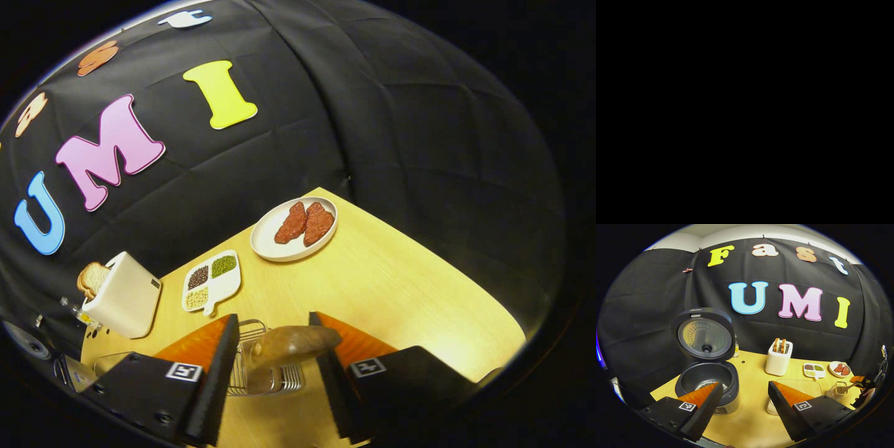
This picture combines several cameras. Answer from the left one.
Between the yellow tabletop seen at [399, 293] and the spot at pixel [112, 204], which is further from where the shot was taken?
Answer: spot at pixel [112, 204]
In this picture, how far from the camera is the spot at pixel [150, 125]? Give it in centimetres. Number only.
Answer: 39.4
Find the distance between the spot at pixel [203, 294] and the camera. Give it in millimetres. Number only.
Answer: 354
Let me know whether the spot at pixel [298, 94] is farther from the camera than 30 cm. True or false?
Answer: true
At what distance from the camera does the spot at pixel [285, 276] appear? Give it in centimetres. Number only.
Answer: 34.9
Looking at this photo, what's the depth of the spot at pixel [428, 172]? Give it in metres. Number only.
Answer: 0.600
